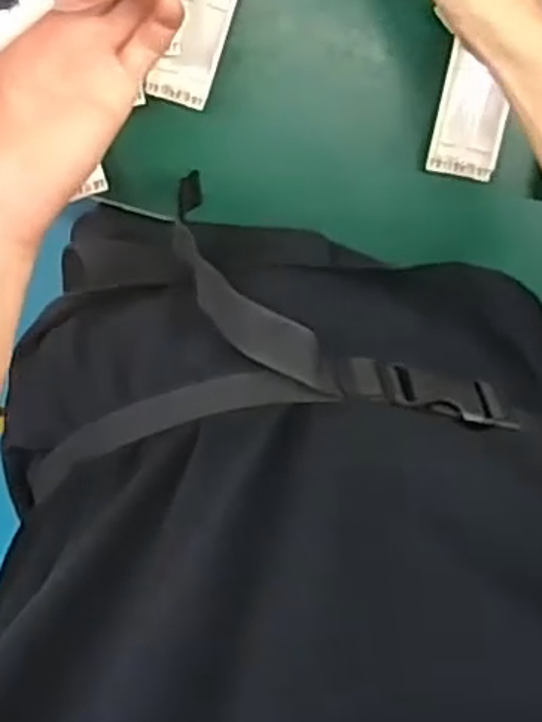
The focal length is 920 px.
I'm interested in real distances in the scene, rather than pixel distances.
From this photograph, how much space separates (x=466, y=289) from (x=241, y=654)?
0.801 ft

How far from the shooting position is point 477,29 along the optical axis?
0.43 metres

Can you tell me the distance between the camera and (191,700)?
26.4cm

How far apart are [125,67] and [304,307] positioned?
5.61 inches

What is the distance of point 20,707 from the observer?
0.26m

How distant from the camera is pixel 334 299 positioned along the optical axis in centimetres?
44.8

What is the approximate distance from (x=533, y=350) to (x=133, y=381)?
19.1cm

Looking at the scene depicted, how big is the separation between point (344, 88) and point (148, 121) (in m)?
0.14

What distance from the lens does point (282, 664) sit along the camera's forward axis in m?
0.27

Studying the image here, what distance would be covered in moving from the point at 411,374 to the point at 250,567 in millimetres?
151

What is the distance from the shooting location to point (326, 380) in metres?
0.42

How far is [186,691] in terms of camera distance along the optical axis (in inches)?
10.48

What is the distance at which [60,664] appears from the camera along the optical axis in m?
0.28

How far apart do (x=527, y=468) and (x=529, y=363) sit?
0.225 ft

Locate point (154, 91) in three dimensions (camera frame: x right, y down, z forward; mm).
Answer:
(-77, -178, 584)

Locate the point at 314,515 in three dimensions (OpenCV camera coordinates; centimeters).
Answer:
(1.4, 4.9, 32.4)

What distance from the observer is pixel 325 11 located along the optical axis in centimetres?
58.7

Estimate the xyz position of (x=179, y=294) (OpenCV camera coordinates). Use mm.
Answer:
(-47, -35, 473)
